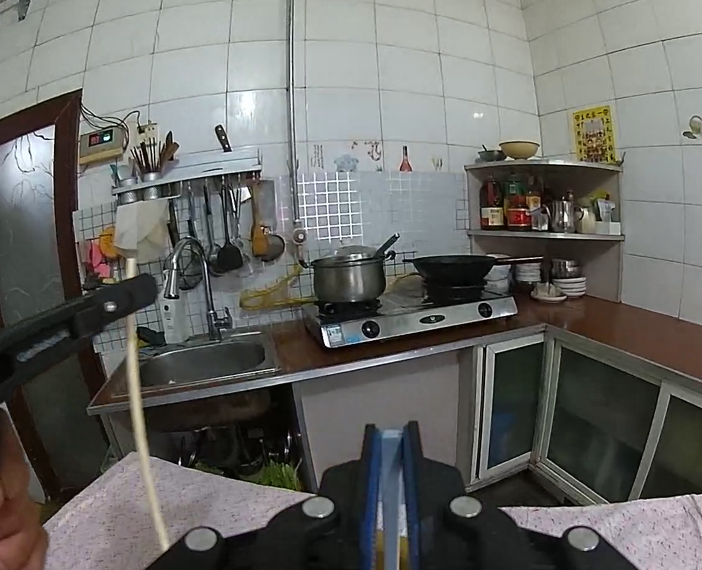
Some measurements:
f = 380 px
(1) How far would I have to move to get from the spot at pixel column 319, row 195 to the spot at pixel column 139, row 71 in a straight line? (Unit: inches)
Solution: 39.5 inches
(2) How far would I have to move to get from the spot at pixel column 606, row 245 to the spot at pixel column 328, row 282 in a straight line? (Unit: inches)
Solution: 51.4 inches
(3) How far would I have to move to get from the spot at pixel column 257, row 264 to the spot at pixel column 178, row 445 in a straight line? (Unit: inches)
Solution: 31.8 inches
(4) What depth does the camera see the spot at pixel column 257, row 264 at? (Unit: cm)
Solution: 148.0 centimetres
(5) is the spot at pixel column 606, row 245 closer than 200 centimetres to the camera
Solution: Yes
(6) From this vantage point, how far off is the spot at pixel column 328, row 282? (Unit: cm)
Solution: 124.7 centimetres
